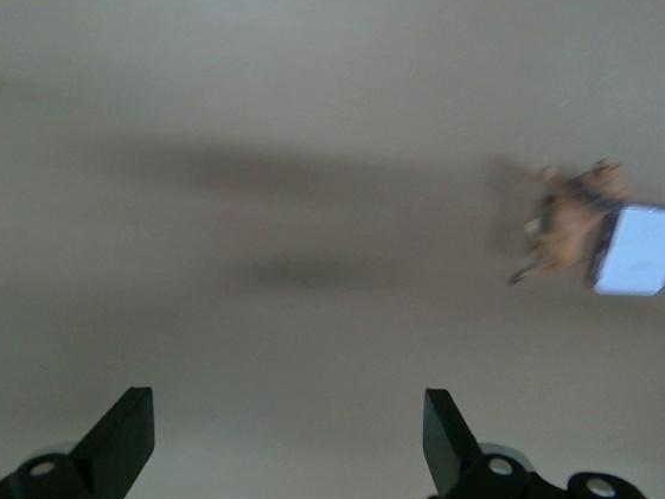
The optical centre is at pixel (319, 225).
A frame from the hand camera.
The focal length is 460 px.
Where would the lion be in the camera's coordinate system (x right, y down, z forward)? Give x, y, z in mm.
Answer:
[206, -3, 371]
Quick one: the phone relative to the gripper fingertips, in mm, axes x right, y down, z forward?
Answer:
[315, -39, 267]
